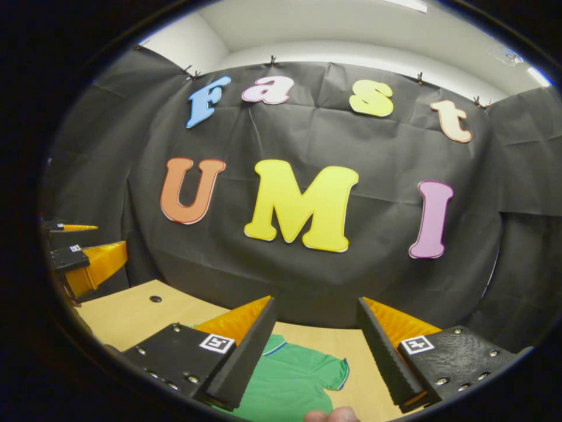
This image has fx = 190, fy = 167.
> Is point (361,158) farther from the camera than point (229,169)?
no
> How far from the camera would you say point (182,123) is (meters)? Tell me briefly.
The distance between the lens and point (182,123) is 0.745 meters.
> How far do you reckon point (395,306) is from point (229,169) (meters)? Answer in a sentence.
Measured point to point, point (395,306) and point (229,169) are 0.844 meters apart.
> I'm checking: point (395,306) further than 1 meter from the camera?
no
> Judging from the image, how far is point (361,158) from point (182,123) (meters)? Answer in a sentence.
The vector from point (361,158) to point (182,123) has a length of 0.852 meters.
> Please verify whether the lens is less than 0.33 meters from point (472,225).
no
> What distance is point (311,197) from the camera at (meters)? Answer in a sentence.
In this image, the depth of point (311,197) is roughly 0.596 meters.
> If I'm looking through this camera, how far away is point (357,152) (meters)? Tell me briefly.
Point (357,152) is at a depth of 0.588 meters.
